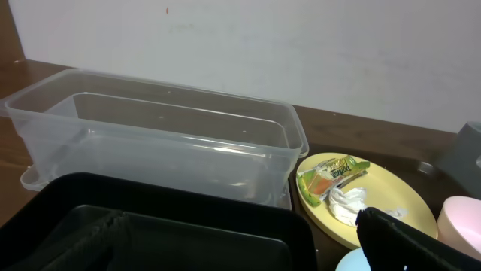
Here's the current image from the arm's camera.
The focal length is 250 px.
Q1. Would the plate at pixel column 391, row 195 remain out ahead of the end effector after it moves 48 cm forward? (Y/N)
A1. N

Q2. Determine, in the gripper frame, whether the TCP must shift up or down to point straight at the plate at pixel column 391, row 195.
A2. down

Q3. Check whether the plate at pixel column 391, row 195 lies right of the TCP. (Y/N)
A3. Y

